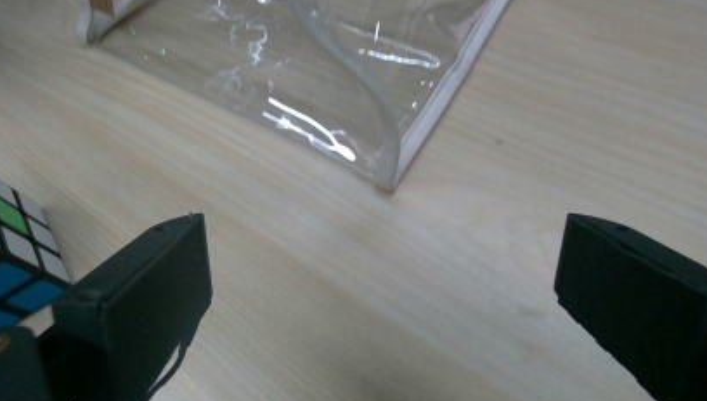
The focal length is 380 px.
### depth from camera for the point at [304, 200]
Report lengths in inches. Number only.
7.3

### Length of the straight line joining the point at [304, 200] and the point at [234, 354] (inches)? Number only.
3.0

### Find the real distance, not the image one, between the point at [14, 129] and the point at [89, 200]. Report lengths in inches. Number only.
3.4

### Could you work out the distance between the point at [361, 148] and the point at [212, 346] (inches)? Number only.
4.6

